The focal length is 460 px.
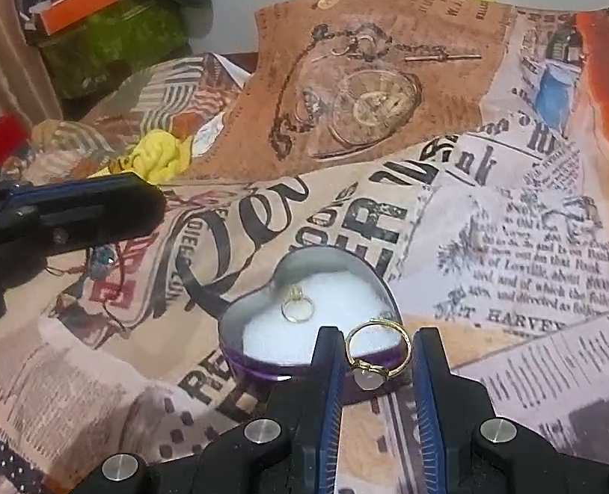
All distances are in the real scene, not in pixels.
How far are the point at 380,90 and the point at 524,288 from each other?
1.312 feet

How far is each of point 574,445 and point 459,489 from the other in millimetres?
162

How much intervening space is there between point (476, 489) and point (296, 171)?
1.714ft

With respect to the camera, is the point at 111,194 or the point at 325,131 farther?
the point at 325,131

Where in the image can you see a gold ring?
(377,349)

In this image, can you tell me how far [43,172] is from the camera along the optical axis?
2.884 ft

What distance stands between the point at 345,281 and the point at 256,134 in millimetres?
415

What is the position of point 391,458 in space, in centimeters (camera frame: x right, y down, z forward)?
(3.9, 10.3, 20.4)

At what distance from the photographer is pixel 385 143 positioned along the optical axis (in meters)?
0.514

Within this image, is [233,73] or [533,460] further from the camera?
[233,73]

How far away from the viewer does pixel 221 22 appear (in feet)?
5.405

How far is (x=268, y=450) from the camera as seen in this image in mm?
75

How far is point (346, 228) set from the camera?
32.9 cm

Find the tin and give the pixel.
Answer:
[265, 333]

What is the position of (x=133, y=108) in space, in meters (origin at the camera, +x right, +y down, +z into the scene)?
(-0.444, -0.343, 1.088)

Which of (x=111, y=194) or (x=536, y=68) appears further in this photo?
(x=536, y=68)

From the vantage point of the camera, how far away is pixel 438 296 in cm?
28.1

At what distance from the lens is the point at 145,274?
35.6 cm

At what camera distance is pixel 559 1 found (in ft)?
3.504
